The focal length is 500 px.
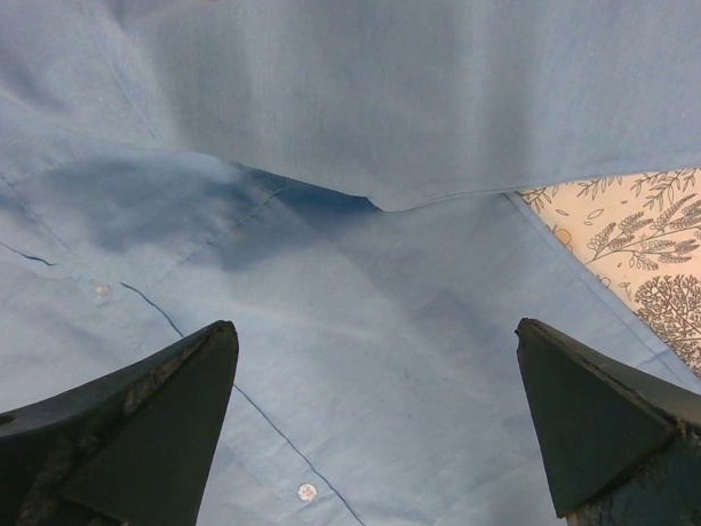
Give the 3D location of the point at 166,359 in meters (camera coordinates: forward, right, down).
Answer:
(0.110, -0.040, 0.021)

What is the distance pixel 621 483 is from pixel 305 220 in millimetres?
213

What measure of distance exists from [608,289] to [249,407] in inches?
8.65

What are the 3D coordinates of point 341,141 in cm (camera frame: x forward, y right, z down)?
(26.2, -0.5, -6.4)

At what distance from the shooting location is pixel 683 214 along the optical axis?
0.256 metres

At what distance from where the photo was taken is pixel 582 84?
0.807 ft

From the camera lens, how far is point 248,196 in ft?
0.897

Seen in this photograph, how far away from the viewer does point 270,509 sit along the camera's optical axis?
314 mm

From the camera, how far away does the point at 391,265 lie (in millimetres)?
276

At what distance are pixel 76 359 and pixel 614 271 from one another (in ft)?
1.035

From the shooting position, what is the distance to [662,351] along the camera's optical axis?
0.898ft

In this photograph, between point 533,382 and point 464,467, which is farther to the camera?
point 464,467

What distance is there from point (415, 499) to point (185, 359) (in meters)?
0.242

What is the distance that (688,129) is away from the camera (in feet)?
0.807

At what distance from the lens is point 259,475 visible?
308 millimetres

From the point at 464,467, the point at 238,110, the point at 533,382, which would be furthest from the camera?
the point at 464,467

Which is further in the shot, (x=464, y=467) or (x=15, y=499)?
(x=464, y=467)
